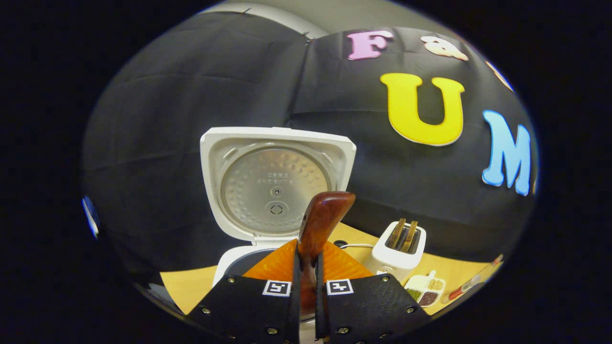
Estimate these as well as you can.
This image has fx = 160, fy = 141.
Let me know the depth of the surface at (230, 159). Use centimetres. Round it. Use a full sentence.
The surface at (230, 159) appears at a camera distance of 19 centimetres.
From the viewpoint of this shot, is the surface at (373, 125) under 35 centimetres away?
no
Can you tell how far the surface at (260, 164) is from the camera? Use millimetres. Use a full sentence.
In camera coordinates, the surface at (260, 164) has a depth of 201 millimetres.
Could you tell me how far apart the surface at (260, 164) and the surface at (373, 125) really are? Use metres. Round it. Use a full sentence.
Between the surface at (260, 164) and the surface at (373, 125), the distance is 0.50 metres.
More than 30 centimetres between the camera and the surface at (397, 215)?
yes
